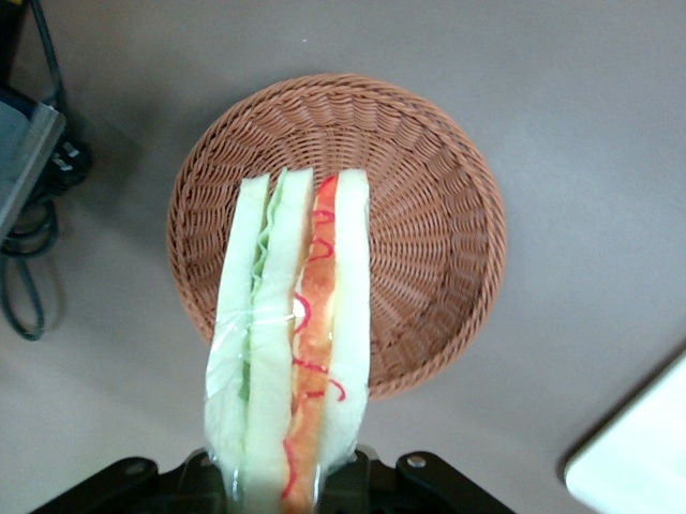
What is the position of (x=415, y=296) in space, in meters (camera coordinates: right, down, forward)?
(0.068, 0.033, 0.407)

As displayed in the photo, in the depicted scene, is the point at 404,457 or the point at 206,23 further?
the point at 206,23

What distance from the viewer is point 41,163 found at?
13.23 inches

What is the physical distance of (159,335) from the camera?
1.485 ft

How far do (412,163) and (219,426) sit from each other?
0.309 m

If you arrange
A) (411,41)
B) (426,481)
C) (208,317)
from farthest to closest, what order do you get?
(208,317)
(411,41)
(426,481)

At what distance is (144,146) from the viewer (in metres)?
0.392

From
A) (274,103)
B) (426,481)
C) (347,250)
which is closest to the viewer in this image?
(426,481)

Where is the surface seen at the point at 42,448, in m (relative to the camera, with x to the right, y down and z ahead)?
(-0.371, 0.227, 0.506)

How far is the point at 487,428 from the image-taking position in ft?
1.536

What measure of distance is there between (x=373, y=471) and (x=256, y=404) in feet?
0.113

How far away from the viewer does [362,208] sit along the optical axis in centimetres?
12.9

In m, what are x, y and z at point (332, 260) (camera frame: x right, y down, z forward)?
(-0.004, 0.000, 0.119)

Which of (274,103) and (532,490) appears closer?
(274,103)

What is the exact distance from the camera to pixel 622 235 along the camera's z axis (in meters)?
0.396

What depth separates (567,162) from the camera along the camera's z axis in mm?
378

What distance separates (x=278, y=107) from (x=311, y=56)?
6.9 cm

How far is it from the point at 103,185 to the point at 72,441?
32.2cm

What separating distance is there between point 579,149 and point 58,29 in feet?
1.566

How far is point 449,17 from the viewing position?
34.9cm

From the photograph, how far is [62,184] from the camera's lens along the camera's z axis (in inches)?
15.20

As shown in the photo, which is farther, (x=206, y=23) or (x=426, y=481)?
(x=206, y=23)

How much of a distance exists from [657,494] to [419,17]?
22.70 inches
